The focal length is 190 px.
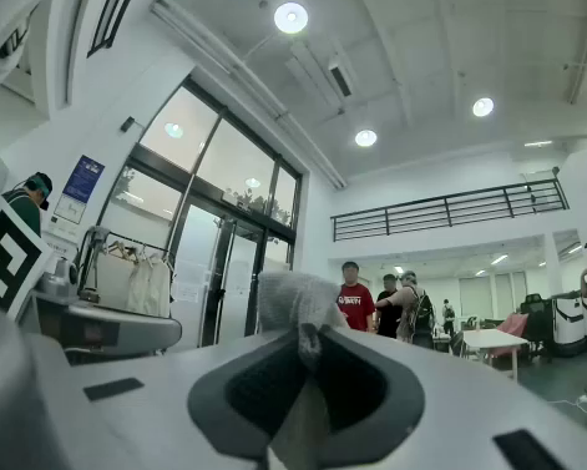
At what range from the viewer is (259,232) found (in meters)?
3.498

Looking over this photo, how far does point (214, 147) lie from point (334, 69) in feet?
7.929

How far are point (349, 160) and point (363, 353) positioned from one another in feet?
18.120

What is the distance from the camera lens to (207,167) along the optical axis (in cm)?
277.5

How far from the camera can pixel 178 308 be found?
222.1cm

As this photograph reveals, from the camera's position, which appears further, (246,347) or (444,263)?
(444,263)

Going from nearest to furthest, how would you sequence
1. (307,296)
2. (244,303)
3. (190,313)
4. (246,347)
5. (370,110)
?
(246,347) → (307,296) → (190,313) → (244,303) → (370,110)

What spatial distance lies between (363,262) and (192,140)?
4.543 metres

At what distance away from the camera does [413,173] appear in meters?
4.099

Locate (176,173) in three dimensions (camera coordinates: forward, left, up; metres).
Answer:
(2.342, 1.627, 0.829)

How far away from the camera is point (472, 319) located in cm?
344.3

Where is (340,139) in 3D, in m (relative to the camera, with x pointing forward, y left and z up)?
(4.299, -1.155, 2.416)

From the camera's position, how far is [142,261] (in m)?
1.807

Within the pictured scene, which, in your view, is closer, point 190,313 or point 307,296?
point 307,296

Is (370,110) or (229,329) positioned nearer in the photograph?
(229,329)

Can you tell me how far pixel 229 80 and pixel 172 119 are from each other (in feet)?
4.394

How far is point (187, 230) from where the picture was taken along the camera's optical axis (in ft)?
8.160

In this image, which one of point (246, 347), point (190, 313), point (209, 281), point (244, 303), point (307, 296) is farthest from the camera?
point (244, 303)

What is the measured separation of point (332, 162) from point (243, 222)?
3.112 meters

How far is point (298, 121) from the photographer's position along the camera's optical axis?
386.5cm

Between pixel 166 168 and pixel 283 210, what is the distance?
241.0 cm

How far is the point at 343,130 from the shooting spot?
4080mm

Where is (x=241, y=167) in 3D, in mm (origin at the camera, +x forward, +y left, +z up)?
(3300, 970, 1223)
